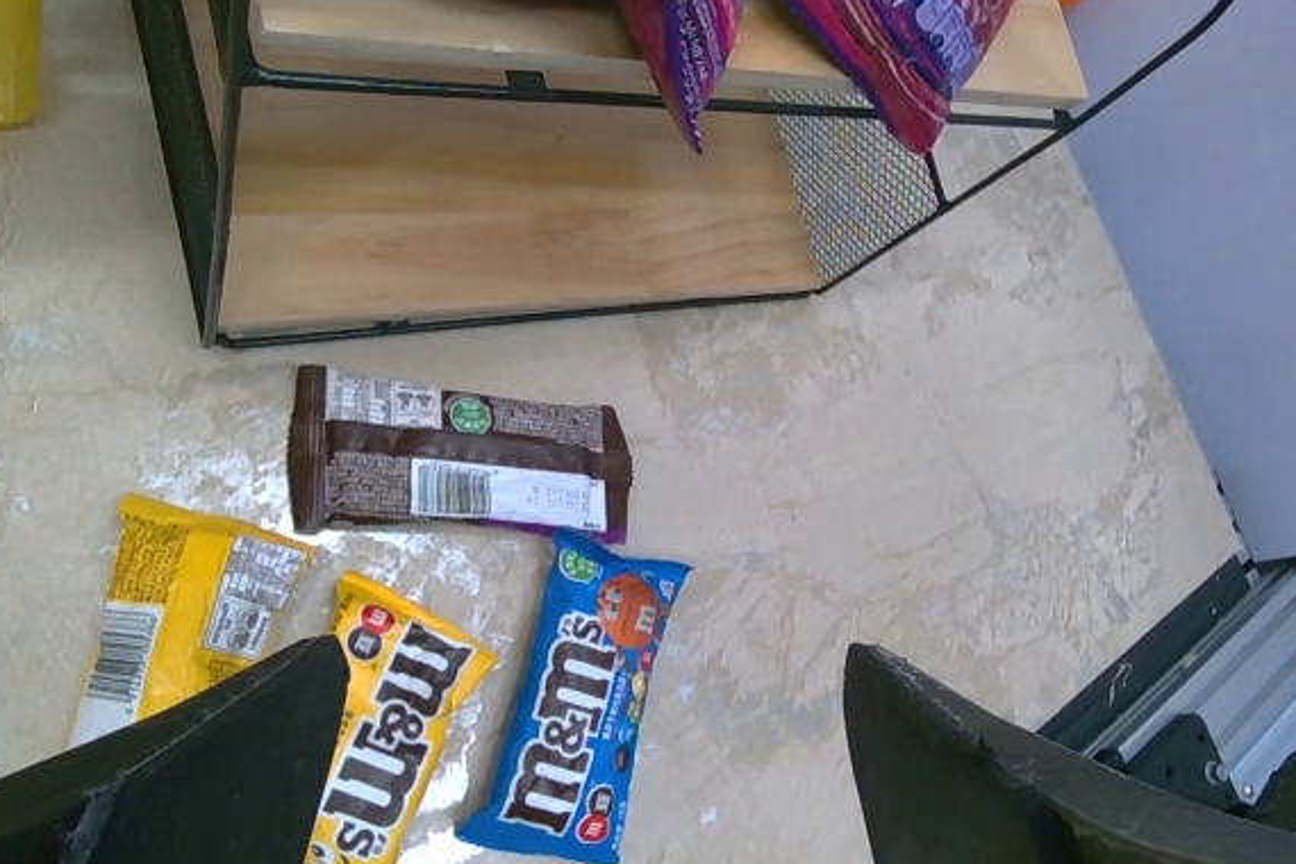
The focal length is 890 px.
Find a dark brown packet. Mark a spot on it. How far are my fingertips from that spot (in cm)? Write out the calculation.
Where the fingertips would meet: pixel (590, 661), depth ~ 14.8 cm
Dark brown packet: pixel (349, 467), depth ~ 32.5 cm
Forward = object depth - fingertip depth = 32.5 - 14.8 = 17.7 cm
Right of the fingertips ~ -9.9 cm
Down from the fingertips ~ -4.2 cm
Distance = sqrt(forward**2 + right**2 + down**2) = sqrt(17.7**2 + (-9.9)**2 + (-4.2)**2) = 20.7 cm
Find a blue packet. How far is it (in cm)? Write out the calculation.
Position in the image: (562, 781)
Edges: (535, 853), (618, 555)
Span in the image = sqrt((618 - 535)**2 + (853 - 555)**2) = 309 px
Real span ~ 12.0 cm
Depth = focal length * real span / span in the image = 890 * 12.0 / 309 = 34.6 cm
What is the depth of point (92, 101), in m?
0.320
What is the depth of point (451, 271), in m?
0.358
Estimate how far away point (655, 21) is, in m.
0.207
